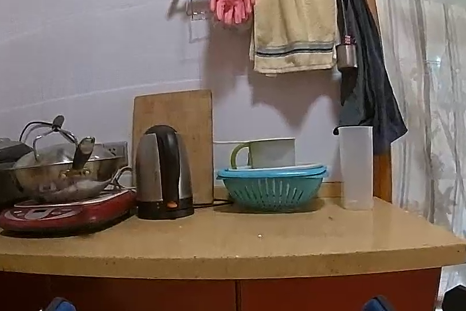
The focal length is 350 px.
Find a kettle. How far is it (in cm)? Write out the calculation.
Position in the image: (161, 163)
Edges: (135, 173), (189, 170)
Size in the image = √((189 - 135)² + (173 - 170)²) = 54 px
Actual size ≈ 13.6 cm
Depth = focal length · actual size / size in the image = 350 · 13.6 / 54 = 88.1 cm
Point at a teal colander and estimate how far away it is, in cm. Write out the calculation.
Position in the image: (266, 189)
Edges: (227, 191), (319, 187)
Size in the image = √((319 - 227)² + (191 - 187)²) = 92 px
Actual size ≈ 22.8 cm
Depth = focal length · actual size / size in the image = 350 · 22.8 / 92 = 86.7 cm
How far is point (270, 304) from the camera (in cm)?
56.5
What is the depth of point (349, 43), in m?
0.90
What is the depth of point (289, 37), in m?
0.93
